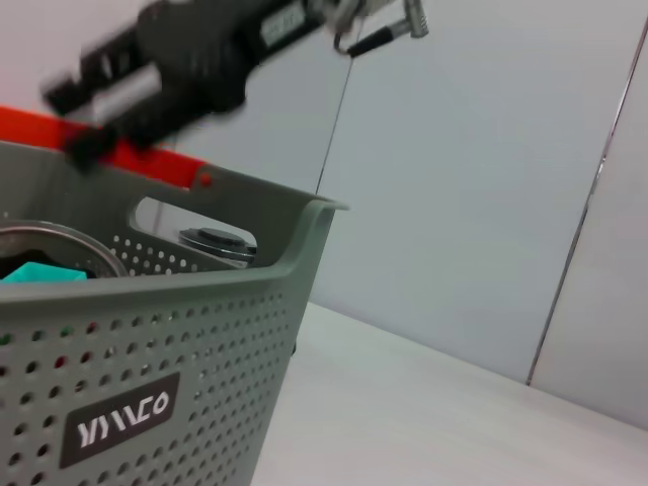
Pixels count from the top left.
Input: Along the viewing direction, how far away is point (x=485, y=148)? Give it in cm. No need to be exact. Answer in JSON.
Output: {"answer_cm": 91}
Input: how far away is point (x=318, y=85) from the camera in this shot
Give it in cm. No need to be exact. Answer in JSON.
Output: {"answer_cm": 93}
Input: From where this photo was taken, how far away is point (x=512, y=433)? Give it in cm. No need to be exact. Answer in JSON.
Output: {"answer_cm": 64}
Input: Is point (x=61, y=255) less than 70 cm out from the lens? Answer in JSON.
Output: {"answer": true}
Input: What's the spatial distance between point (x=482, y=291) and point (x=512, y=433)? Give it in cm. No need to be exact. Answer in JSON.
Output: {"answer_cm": 29}
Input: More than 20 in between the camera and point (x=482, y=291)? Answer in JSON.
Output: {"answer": true}
